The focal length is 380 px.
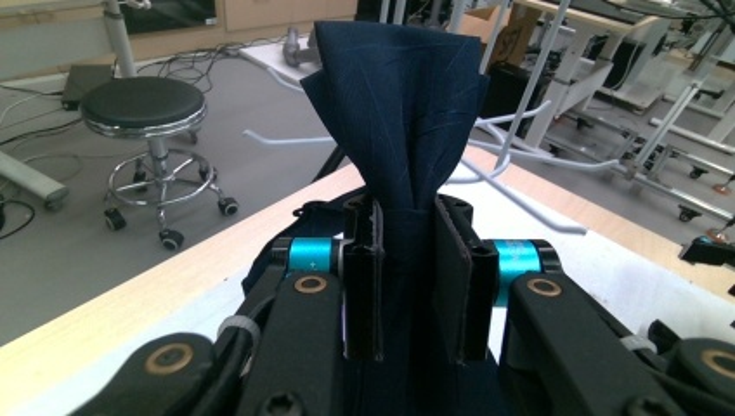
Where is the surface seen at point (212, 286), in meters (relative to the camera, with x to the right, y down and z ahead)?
(-0.158, 0.080, 0.382)

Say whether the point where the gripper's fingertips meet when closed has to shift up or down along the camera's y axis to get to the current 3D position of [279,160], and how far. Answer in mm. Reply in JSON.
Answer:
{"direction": "up", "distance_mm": 223}

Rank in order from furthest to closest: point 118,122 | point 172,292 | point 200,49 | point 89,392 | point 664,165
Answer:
point 200,49 > point 664,165 > point 118,122 > point 172,292 > point 89,392

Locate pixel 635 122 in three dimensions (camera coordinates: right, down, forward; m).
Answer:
(1.805, -0.579, 2.519)

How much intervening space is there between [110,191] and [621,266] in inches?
55.00

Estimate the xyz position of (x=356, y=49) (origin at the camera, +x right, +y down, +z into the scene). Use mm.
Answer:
(-3, -35, 83)

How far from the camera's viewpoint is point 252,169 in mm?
1618

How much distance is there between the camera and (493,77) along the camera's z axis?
6.635 feet

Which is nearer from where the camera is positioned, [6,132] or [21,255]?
[21,255]

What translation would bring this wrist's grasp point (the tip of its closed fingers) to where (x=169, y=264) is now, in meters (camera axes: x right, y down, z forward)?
(-0.222, 0.053, 0.287)

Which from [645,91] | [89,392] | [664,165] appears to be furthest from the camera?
[645,91]

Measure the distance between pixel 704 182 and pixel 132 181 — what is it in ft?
9.07

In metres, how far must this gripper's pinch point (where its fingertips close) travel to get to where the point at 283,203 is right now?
0.41

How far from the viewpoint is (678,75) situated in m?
3.06

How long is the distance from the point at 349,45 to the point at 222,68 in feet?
8.50

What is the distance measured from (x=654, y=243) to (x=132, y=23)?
2.62 metres

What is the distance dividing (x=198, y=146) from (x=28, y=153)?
618 millimetres

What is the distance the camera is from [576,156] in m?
2.04

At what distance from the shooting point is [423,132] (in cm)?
8.8

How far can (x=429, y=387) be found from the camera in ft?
0.27

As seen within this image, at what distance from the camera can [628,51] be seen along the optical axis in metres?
2.66

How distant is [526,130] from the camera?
2.03 metres

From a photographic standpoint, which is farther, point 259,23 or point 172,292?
point 259,23

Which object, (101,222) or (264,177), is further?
(264,177)

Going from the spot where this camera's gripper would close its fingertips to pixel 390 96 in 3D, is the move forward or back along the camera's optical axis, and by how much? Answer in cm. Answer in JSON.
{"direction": "back", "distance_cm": 2.9}

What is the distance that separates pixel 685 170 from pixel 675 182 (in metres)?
0.22

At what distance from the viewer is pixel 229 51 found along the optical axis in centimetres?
250.6
